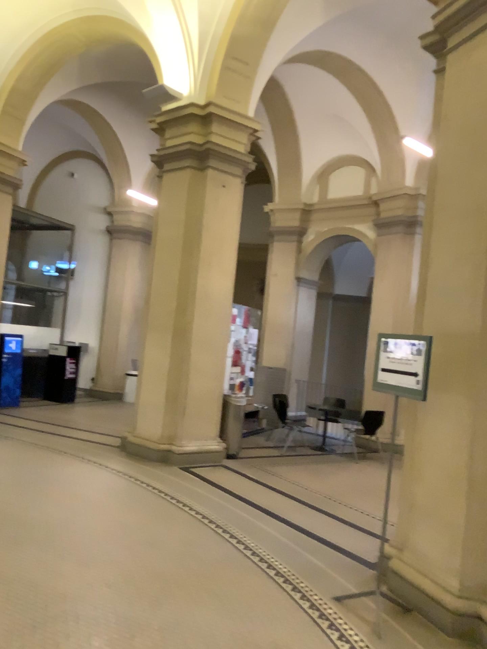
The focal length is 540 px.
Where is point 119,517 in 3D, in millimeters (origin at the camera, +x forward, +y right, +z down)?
(4656, -1084, 1684)

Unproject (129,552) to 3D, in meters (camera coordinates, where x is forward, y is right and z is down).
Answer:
(3.96, -0.85, 1.69)

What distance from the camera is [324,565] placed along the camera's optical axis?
408cm

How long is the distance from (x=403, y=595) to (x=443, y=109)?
3.38 metres

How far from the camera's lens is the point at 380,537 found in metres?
4.68

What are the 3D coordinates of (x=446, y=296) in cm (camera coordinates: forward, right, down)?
(376, 141, -18)

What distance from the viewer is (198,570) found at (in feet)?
12.5

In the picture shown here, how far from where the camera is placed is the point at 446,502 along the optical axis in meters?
3.50

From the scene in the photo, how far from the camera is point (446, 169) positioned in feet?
12.5

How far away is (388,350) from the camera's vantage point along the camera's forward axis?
3.51 metres

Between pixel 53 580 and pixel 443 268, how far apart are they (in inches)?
131

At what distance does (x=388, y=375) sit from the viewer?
11.4ft

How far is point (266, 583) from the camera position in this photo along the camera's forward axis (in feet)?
12.2

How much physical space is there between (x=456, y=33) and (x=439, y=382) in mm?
2501

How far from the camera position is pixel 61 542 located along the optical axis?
4.01 m
